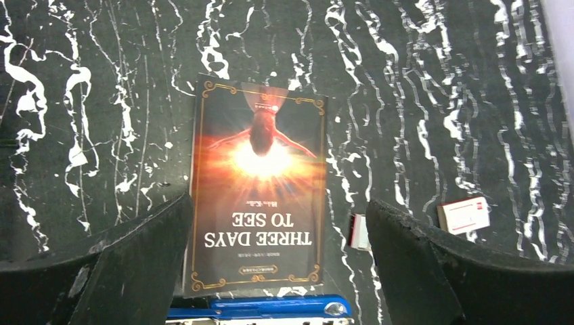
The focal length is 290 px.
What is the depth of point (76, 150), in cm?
26.6
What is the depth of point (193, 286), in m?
0.27
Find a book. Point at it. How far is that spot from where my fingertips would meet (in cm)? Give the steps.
Where the fingertips would meet: pixel (277, 200), depth ≈ 14.9 cm
Book: pixel (260, 137), depth ≈ 30.4 cm
Forward = object depth - fingertip depth = 30.4 - 14.9 = 15.5 cm
Right of the fingertips ≈ -2.0 cm
Down from the fingertips ≈ -4.7 cm
Distance = sqrt(forward^2 + right^2 + down^2) = sqrt(15.5^2 + (-2.0)^2 + (-4.7)^2) = 16.3 cm
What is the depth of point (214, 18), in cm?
31.3
